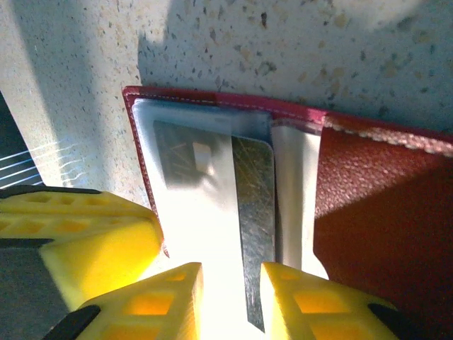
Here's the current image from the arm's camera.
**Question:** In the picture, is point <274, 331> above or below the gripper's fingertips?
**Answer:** below

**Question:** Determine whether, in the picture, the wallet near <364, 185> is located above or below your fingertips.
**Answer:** above

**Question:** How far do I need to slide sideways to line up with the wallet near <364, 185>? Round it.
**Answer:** right: 0.03 meters

